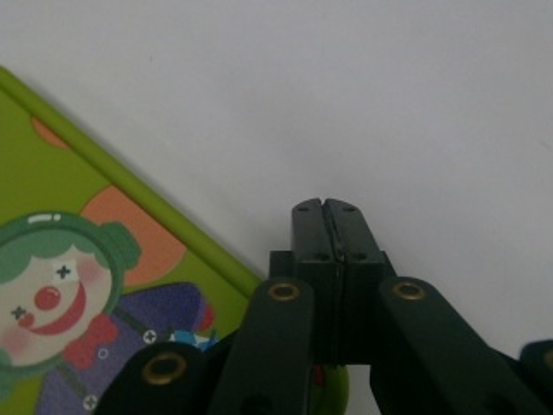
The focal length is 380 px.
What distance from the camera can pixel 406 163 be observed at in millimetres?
129

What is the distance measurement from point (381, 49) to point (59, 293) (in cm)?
14.0

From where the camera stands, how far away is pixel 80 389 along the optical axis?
9.2 centimetres

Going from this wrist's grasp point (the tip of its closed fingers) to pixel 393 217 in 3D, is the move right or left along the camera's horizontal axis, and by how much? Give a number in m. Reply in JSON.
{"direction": "right", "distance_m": 0.025}

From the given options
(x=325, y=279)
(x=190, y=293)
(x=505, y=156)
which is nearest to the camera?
(x=325, y=279)

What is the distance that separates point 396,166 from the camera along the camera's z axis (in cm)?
12.8

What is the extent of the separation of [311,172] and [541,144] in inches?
3.46

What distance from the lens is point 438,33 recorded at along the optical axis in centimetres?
15.3

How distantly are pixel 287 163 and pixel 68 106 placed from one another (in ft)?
0.255

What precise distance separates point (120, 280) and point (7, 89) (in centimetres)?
7.2

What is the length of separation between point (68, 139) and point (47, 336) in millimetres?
57

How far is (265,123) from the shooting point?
13.2 cm

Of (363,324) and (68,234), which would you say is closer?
(363,324)

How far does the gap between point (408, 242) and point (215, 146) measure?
7.1 cm

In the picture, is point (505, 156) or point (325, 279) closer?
point (325, 279)

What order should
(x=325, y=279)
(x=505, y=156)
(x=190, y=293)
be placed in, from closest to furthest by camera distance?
1. (x=325, y=279)
2. (x=190, y=293)
3. (x=505, y=156)

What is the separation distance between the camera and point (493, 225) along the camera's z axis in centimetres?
12.2

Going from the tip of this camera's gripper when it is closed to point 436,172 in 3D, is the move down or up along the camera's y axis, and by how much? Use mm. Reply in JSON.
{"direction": "up", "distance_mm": 19}

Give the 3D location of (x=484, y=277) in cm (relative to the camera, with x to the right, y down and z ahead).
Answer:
(6.5, 2.2, 11.5)

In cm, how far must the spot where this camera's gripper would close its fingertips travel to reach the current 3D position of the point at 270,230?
1.6

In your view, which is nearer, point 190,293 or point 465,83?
point 190,293

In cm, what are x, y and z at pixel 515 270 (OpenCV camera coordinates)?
(7.6, 2.0, 11.6)

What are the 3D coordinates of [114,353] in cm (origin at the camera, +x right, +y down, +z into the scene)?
(-3.9, 3.5, 9.2)

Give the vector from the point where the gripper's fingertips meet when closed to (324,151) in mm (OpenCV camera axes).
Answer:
(4, -26, 17)

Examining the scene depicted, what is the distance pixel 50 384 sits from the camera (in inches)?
3.81

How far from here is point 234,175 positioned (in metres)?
0.124

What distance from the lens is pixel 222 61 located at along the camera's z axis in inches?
5.55
